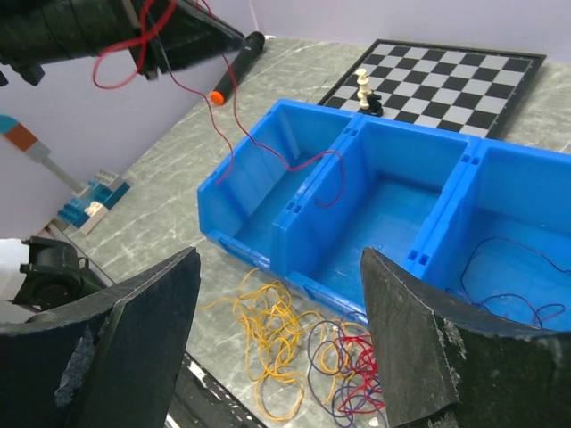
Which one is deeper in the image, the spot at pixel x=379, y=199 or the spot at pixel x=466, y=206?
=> The spot at pixel x=379, y=199
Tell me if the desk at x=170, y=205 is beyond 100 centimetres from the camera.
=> No
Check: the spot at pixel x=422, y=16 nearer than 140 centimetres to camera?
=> Yes
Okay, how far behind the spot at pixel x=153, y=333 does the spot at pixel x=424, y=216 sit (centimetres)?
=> Roughly 38.2 centimetres
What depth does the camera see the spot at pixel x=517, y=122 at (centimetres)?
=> Roughly 53.4 centimetres
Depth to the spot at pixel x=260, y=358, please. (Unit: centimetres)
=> Roughly 43.4 centimetres
